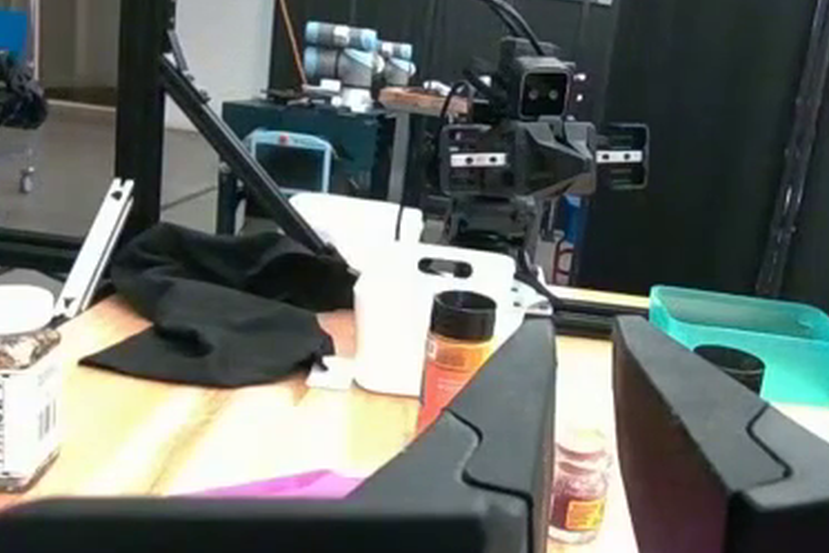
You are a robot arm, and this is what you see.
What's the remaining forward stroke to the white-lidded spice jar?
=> 9.1 inches
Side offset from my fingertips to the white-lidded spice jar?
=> left: 11.2 inches
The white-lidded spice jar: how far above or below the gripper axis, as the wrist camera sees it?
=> down: 5.8 inches
